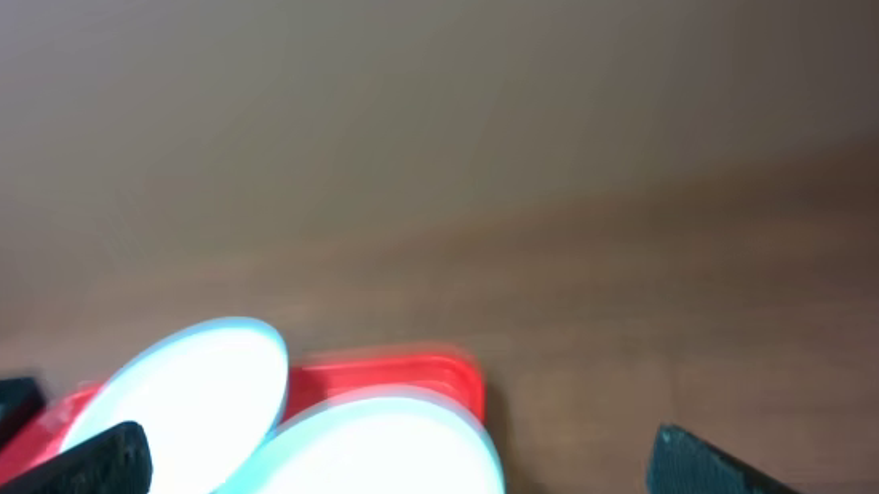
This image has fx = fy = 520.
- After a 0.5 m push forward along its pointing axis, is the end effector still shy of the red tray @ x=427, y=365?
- No
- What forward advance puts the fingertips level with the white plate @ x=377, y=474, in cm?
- 15.9 cm
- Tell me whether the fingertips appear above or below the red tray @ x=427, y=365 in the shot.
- Below
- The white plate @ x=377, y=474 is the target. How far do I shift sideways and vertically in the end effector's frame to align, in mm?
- 14 mm left / 179 mm down
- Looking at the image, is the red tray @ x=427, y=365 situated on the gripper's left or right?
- Right
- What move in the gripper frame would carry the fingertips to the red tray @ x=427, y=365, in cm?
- 1.9 cm right / 16.3 cm down / 24.7 cm forward
